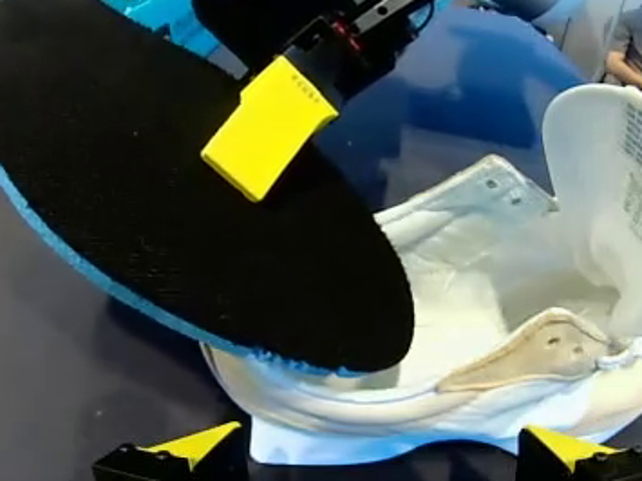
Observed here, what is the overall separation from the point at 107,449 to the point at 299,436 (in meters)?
0.126

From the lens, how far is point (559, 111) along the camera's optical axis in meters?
0.107

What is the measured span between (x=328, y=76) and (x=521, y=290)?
0.143 meters

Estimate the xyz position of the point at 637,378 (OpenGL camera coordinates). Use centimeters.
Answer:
(15.4, -6.5, -13.1)

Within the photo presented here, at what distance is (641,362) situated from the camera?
133 millimetres

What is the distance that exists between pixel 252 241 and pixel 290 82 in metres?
0.052

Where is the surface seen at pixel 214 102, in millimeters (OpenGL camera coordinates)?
(-32, 41, -106)

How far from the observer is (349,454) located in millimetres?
163

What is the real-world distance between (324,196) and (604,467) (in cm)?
11.0

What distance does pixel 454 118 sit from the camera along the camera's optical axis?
0.388 m

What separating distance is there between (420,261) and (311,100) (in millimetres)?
92

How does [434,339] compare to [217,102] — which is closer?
[217,102]

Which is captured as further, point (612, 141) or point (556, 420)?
point (556, 420)

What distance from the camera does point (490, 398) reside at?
10.6 cm

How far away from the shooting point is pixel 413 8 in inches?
5.47

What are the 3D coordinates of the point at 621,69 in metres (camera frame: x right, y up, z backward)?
(1.306, 0.850, -1.222)

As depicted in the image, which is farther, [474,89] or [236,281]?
[474,89]

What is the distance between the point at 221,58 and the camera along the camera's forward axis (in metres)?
0.539

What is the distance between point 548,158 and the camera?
0.124 meters

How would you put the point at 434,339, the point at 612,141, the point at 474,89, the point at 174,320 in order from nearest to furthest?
the point at 174,320 → the point at 612,141 → the point at 434,339 → the point at 474,89

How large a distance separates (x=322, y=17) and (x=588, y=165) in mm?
120

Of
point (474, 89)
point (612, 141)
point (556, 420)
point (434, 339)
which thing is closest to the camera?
point (612, 141)

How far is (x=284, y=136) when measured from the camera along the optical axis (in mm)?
109
